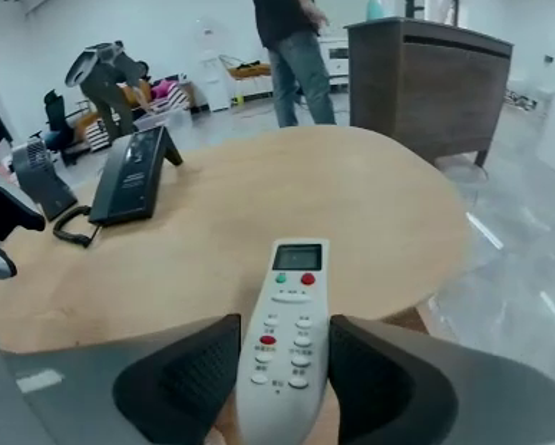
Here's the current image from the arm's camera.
Depth estimate for the spot at (301, 305), please. Roughly is fine. -> 0.1 m.
Please tell me the depth of the spot at (197, 82) as seen from the camera. Roughly is fine. -> 2.8 m.
Hey, which is nearer the camera, the spot at (118, 240) or the spot at (188, 32)? -> The spot at (118, 240).
what depth is the spot at (238, 104) at
Roughly is fine. -> 3.0 m.
At what distance from the camera does the spot at (148, 27) appear? Roughly is fine. -> 2.1 m.
